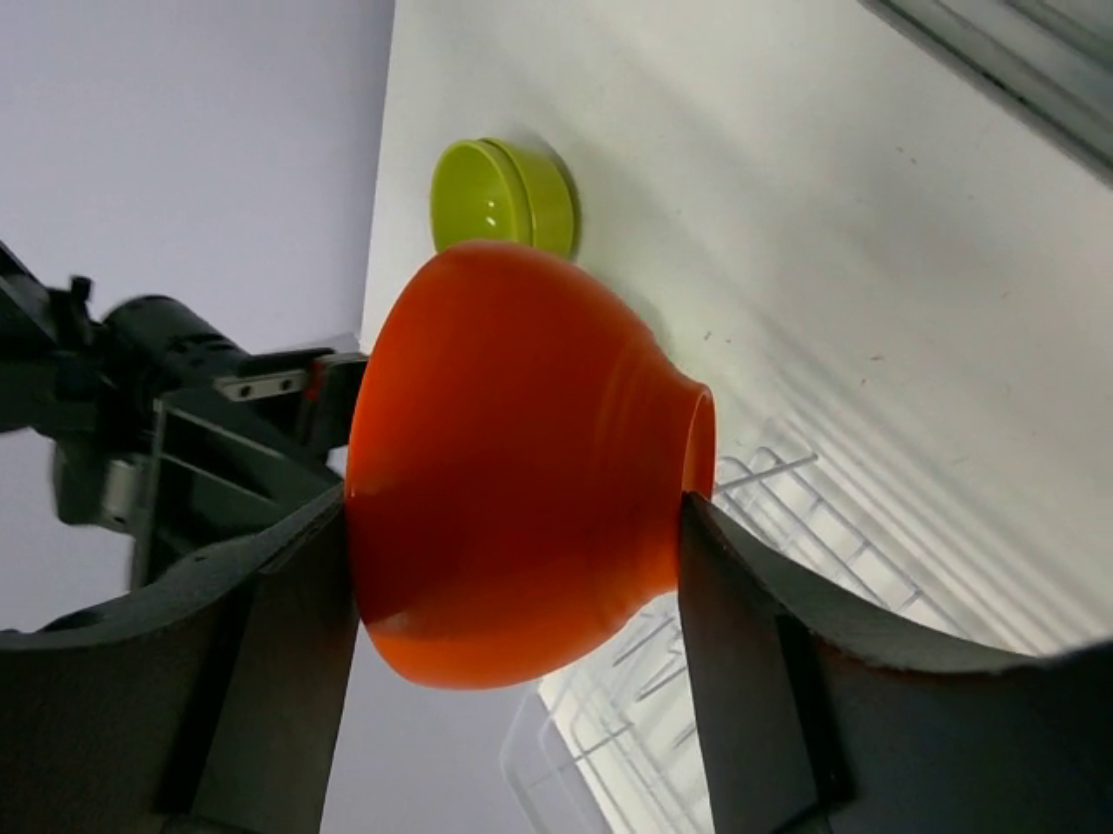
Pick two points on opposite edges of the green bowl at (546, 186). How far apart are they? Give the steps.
Real size ≈ 7.8 cm
Edge pixels: (518, 147), (570, 253)
Size in the image = √((570 - 518)² + (253 - 147)²) = 118 px
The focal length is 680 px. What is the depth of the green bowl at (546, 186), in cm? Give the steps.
Distance from the camera = focal length · real size / size in the image = 680 · 7.8 / 118 = 44.9 cm
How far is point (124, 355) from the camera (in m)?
0.322
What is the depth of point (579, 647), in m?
0.141
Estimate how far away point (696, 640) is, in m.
0.124
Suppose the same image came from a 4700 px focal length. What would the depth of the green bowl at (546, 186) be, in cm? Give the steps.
Distance from the camera = focal length · real size / size in the image = 4700 · 7.8 / 118 = 310.7 cm
